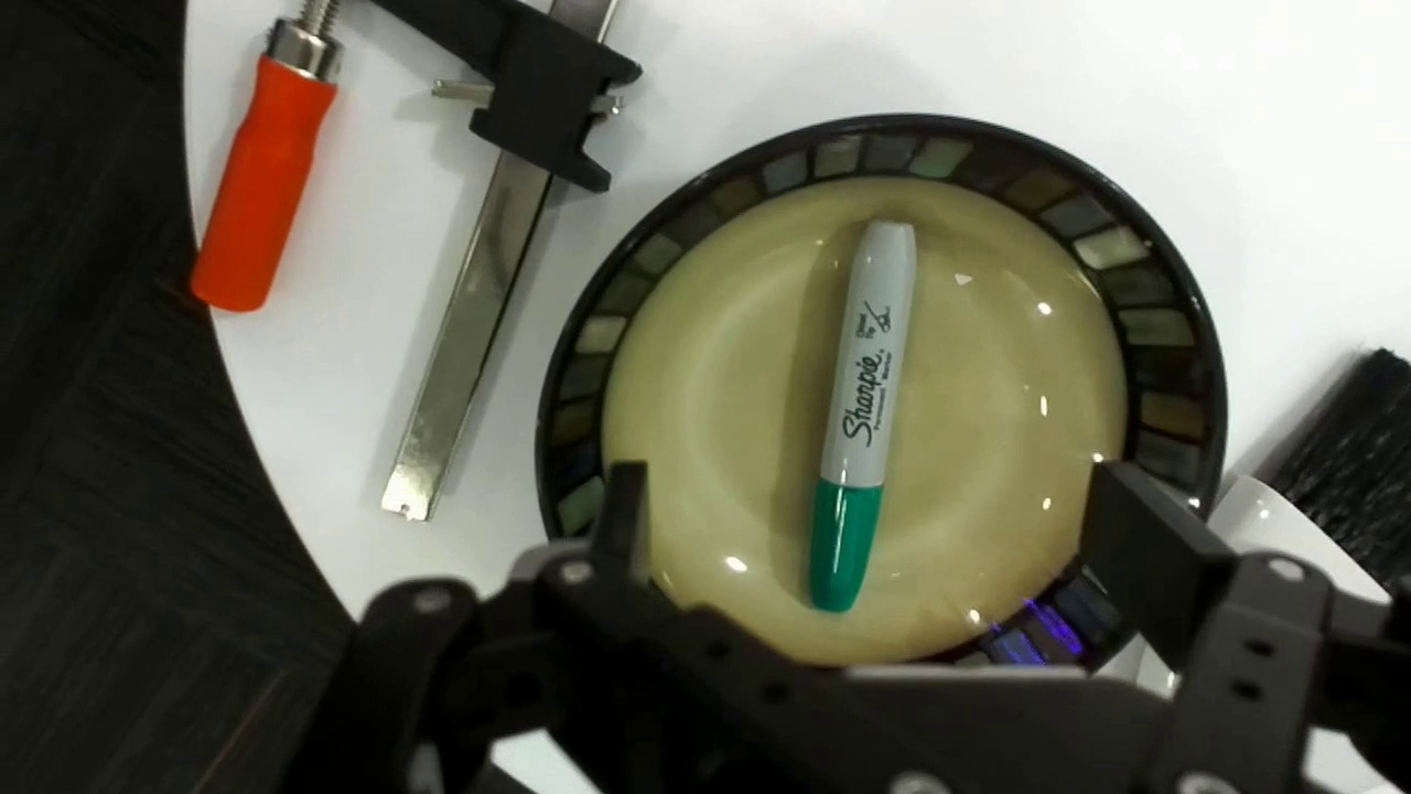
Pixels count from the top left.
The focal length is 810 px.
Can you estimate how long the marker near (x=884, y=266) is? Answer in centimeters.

12.4 cm

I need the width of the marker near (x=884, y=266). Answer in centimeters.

1.9 cm

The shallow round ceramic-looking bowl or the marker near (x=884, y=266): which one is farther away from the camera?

The shallow round ceramic-looking bowl

